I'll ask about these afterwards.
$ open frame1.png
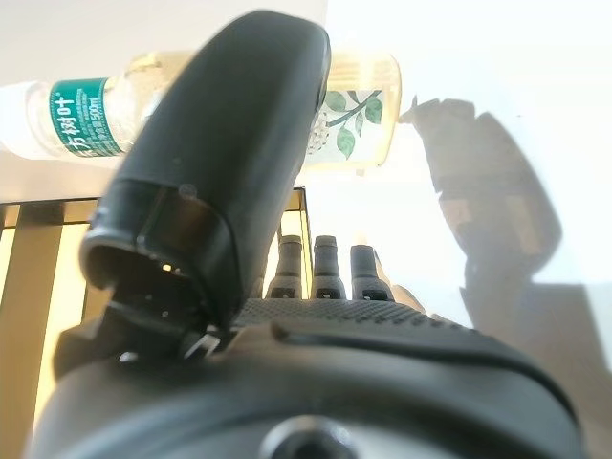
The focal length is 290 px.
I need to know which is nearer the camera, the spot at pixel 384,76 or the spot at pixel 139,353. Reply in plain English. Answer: That's the spot at pixel 139,353.
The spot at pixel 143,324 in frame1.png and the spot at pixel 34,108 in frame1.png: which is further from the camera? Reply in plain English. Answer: That's the spot at pixel 34,108 in frame1.png.
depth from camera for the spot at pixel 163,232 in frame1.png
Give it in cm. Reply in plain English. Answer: Maybe 4.9 cm.
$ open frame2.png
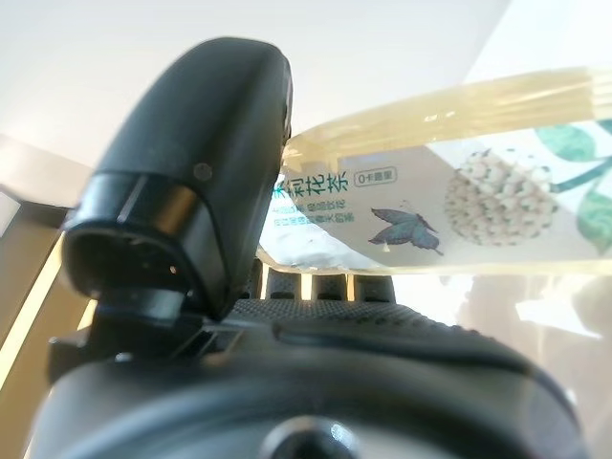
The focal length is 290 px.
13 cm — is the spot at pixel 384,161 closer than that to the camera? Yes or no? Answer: yes
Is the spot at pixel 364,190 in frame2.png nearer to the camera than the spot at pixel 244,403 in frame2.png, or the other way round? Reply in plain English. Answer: Looks like the spot at pixel 244,403 in frame2.png.
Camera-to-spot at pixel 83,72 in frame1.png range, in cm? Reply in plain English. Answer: The depth is 33.1 cm.
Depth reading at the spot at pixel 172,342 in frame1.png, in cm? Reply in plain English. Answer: I'd say 5.3 cm.
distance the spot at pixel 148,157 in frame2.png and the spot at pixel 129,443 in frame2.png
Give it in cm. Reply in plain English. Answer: Looks like 4.4 cm.
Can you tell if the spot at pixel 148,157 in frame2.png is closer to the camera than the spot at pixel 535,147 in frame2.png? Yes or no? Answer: yes
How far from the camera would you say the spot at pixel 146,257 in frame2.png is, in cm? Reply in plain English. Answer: Depth: 4.9 cm.
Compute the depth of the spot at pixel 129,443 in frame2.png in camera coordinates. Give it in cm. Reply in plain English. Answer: About 4.1 cm from the camera.
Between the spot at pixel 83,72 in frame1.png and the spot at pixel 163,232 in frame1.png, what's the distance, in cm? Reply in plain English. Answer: That's roughly 39.4 cm.
